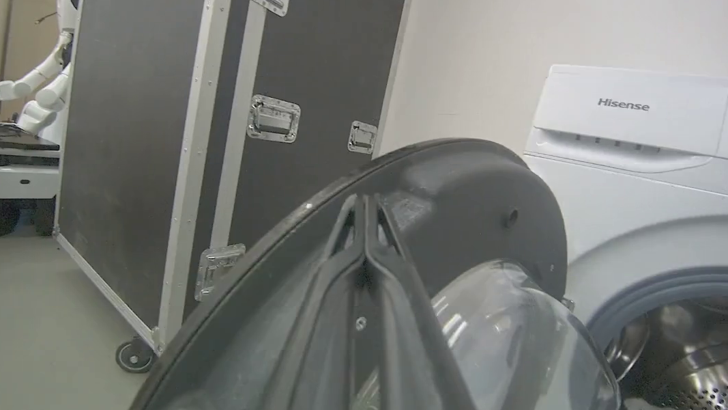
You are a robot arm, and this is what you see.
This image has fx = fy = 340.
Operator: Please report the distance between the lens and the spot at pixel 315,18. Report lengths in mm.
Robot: 786 millimetres
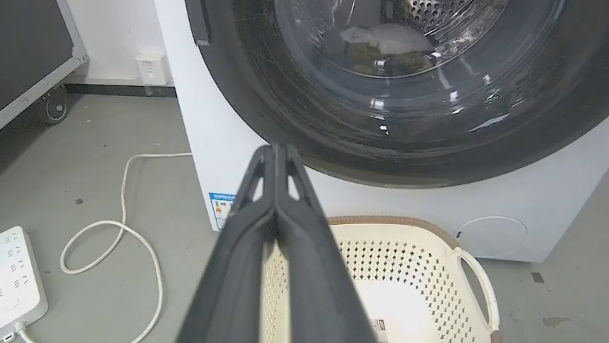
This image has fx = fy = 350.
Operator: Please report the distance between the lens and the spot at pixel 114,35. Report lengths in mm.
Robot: 1034 millimetres
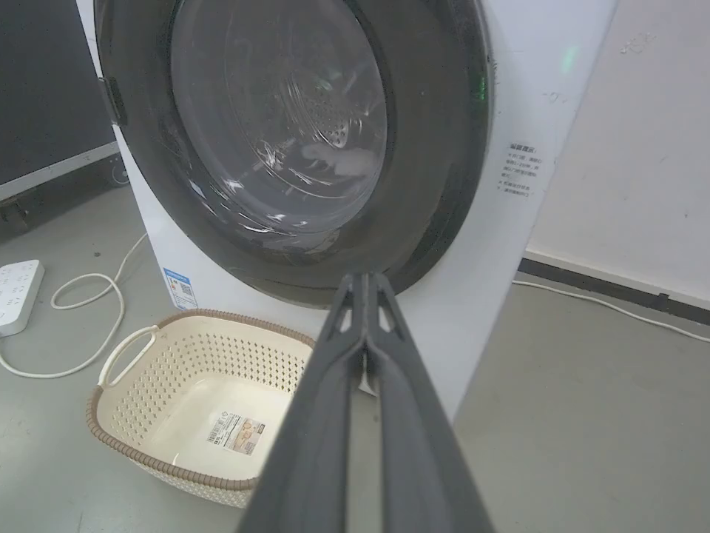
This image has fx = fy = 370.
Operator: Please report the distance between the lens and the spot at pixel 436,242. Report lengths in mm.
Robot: 349 millimetres
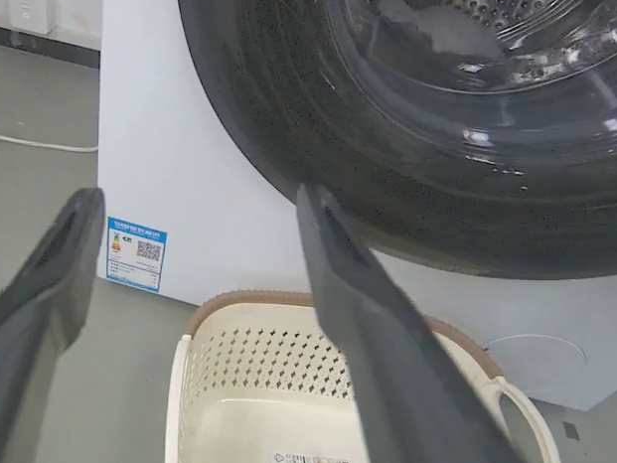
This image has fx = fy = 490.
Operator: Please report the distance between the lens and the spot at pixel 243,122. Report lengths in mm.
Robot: 371 millimetres
